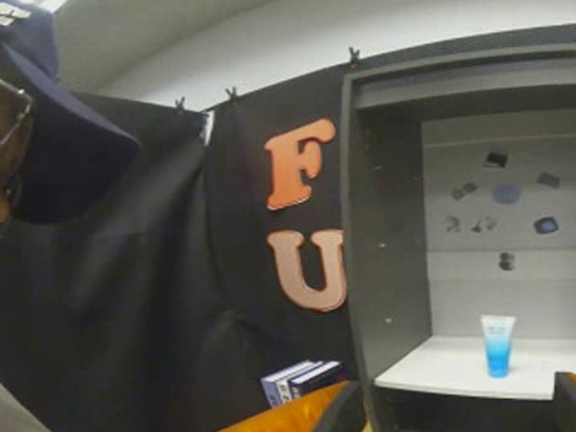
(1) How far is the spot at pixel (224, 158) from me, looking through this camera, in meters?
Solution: 1.628
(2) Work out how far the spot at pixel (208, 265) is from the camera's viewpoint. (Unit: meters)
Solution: 1.565
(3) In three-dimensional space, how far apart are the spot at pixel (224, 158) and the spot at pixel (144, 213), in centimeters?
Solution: 41.2
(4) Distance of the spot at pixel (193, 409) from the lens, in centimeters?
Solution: 137.7
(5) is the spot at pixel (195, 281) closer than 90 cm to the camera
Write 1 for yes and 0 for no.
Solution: 0
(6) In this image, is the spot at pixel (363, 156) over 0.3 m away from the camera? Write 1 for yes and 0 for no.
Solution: 1
